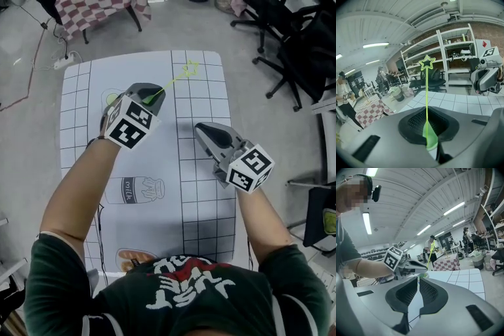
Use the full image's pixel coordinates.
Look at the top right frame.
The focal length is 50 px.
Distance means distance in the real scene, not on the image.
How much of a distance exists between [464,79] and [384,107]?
8.426 feet

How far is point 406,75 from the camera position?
3.447 metres

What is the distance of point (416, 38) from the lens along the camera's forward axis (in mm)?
2163

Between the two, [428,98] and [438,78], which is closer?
[428,98]

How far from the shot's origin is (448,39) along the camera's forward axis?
1.388 metres

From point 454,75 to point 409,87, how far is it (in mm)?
2089

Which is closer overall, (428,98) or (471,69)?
(428,98)

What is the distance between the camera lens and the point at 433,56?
2.113 metres

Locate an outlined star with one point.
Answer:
[427, 62]

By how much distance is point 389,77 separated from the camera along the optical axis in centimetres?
325.2

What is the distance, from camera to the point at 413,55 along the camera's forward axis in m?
2.144

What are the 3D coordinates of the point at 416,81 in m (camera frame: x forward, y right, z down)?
(1.625, -0.124, -0.070)

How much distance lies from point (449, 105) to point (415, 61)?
9.983ft

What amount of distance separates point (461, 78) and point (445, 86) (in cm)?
81.8

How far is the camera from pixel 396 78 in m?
3.632

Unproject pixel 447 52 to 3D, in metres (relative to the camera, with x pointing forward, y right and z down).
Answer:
(1.668, 1.093, -1.308)

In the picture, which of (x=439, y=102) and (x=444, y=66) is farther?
(x=444, y=66)

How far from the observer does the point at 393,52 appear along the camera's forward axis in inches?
142.40
